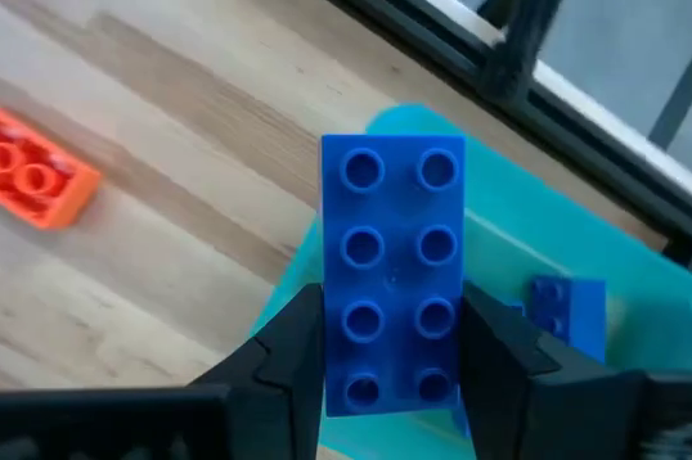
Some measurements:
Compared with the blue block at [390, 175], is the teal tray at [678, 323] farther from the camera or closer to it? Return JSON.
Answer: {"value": "farther"}
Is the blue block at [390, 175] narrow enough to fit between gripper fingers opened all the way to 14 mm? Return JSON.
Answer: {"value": false}
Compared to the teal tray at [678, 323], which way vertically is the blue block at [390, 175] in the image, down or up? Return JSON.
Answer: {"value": "up"}
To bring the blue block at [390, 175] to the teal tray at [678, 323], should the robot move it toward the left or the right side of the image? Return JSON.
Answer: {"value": "right"}
